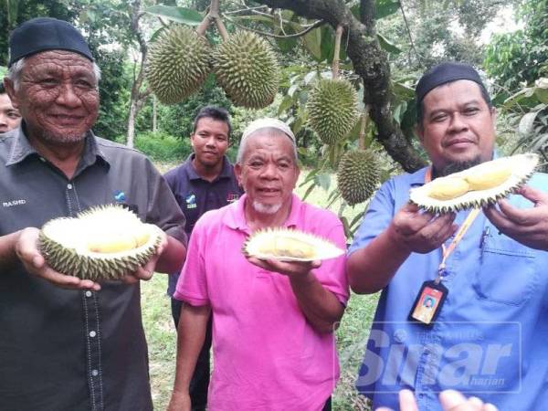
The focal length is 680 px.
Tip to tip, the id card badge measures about 0.10 meters.
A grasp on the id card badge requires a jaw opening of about 0.06 meters.
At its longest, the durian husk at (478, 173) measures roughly 0.26 meters.
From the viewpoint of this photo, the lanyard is 1.54 meters away.
